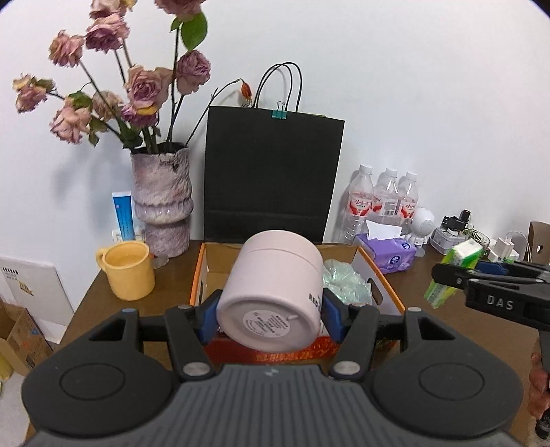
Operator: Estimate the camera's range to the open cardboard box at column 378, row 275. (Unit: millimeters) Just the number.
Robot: 456
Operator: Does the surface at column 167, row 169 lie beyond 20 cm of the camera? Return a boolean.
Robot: True
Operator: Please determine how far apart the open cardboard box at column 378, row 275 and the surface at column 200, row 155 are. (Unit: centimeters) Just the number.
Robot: 46
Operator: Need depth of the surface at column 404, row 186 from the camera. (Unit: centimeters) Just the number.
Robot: 62
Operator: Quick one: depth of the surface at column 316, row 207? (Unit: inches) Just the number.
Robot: 20
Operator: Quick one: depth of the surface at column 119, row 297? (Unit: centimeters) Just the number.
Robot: 42
